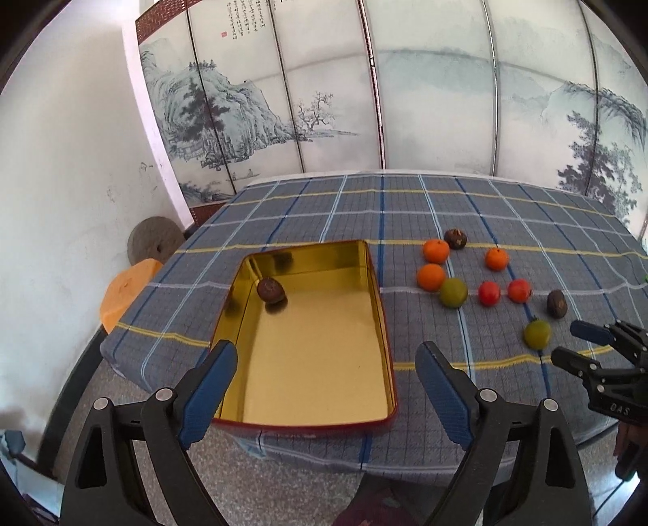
Query: Quick one: the painted folding screen located at (405,101) nearer the lens than the surface at (510,387)? Yes or no? If something is missing from the image, reply skip.
Result: No.
Query: What distance is the surface at (384,302) from the camera at, in inches? No need to be exact.
Result: Approximately 12 in.
